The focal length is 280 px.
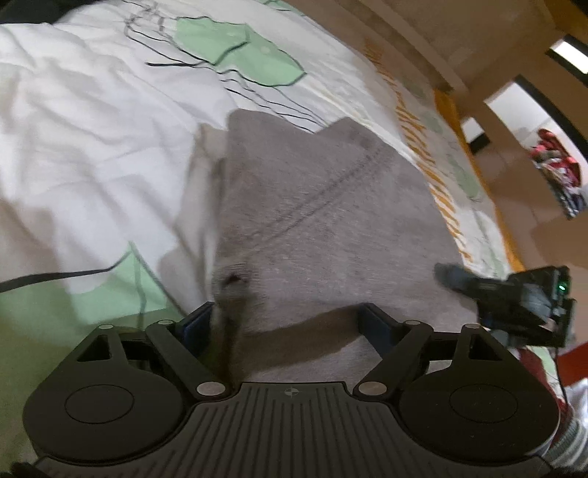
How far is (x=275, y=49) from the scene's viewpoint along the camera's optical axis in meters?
0.378

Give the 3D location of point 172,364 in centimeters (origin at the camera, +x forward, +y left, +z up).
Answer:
(6.8, 3.4, -3.4)

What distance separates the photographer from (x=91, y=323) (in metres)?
0.079

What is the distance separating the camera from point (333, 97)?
36.7 centimetres

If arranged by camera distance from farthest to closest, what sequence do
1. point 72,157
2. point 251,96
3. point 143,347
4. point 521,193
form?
point 521,193 > point 251,96 > point 72,157 > point 143,347

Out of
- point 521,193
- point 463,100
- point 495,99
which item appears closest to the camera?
point 521,193

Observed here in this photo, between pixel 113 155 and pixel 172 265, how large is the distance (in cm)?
7.8

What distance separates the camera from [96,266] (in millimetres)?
96

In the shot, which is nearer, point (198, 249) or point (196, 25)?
point (198, 249)

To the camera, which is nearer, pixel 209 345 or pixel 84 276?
pixel 84 276

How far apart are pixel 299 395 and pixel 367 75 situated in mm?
689

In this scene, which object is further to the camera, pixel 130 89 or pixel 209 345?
pixel 130 89

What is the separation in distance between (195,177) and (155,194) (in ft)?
0.105

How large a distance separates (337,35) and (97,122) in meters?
0.823

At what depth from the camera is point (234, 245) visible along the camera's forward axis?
127mm

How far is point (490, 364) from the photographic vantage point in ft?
0.201

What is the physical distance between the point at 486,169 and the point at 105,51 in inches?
48.03

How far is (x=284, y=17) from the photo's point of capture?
17.95 inches

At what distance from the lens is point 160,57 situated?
19.9cm

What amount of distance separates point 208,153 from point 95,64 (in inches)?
5.71

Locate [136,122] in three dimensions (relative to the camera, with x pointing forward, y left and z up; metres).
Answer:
(0.151, 0.104, 0.084)

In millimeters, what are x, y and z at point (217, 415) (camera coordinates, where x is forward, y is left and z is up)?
(52, 16, -38)

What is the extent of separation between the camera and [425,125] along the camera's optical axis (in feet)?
2.061
